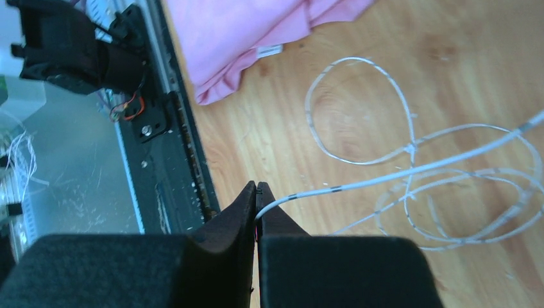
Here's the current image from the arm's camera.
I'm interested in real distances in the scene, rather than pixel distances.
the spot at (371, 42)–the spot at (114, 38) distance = 36.4 cm.
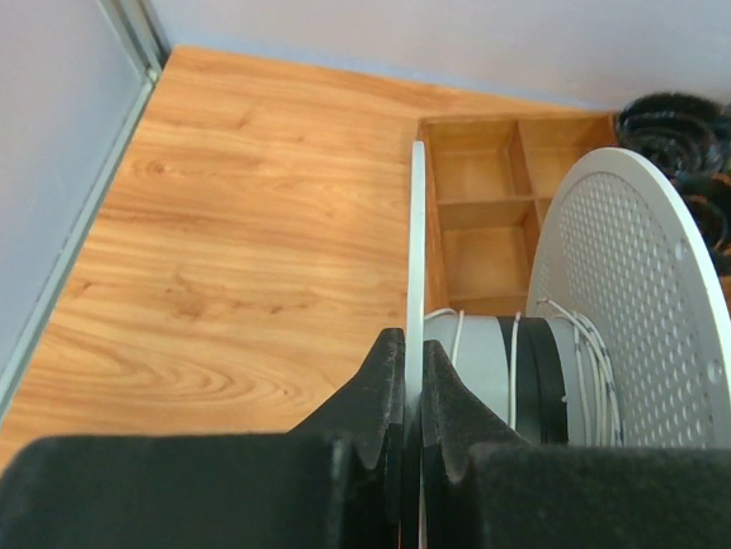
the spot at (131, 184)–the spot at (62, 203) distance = 6.3 cm.
